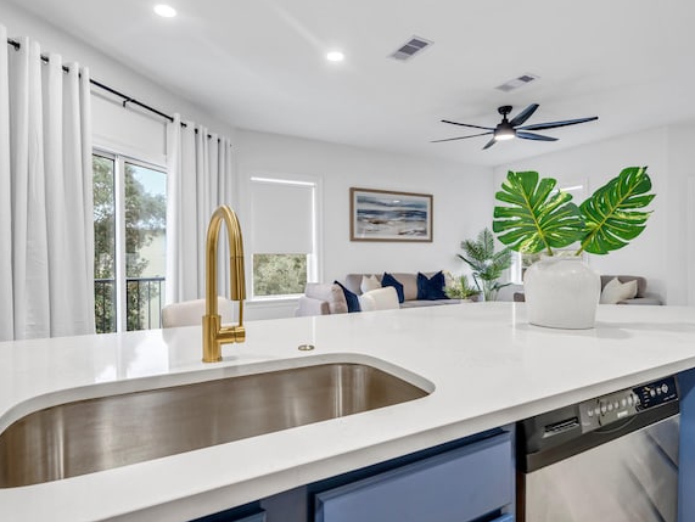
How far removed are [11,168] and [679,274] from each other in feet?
20.6

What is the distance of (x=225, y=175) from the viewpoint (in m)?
4.60

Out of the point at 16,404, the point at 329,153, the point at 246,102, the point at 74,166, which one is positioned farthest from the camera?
the point at 329,153

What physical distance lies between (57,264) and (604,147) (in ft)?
20.0

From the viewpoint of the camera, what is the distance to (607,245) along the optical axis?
55.3 inches

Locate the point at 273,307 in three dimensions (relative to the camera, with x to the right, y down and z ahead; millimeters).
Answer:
(-932, 577, 5156)

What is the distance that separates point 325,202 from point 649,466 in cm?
488

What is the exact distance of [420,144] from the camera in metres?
5.63

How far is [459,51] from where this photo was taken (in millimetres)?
3022

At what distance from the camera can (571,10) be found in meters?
2.48

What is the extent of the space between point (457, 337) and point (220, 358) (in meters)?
0.70

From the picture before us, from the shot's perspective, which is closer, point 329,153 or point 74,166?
point 74,166

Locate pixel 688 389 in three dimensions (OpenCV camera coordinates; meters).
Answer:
(0.89, 0.34, 1.08)

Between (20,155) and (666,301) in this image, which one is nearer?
(20,155)

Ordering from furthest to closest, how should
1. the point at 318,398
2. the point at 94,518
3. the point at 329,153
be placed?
the point at 329,153 → the point at 318,398 → the point at 94,518

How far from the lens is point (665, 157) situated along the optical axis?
4.75 meters

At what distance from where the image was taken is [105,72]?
10.2ft

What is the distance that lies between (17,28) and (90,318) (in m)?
1.85

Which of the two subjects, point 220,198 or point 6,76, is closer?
point 6,76

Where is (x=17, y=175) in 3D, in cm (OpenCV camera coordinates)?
(-190, -49, 234)

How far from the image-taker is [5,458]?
71 cm

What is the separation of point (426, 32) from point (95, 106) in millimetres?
2471

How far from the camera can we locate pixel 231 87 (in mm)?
3702
